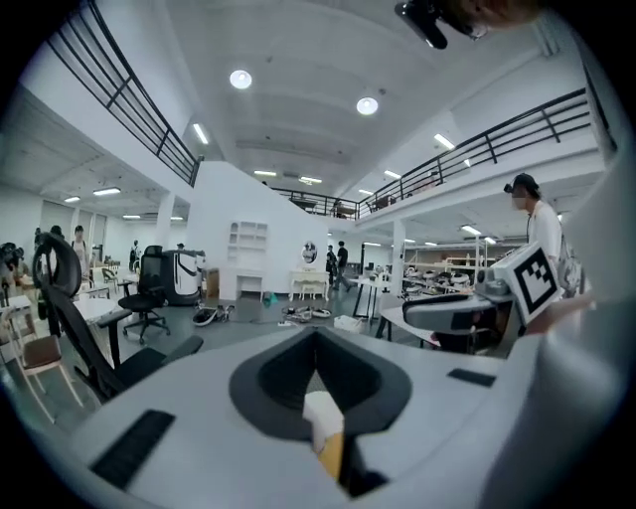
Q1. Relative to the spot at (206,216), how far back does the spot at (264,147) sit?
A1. About 2.38 metres

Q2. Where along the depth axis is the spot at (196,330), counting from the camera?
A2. About 1.60 metres

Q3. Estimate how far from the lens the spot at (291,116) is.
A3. About 4.10 metres

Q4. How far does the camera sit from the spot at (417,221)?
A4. About 4.09 metres

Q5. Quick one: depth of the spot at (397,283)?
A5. About 3.70 metres

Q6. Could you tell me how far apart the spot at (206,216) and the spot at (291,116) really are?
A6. About 4.35 metres

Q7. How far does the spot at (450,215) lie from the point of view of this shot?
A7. About 3.02 metres

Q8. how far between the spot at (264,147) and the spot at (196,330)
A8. About 7.09 metres

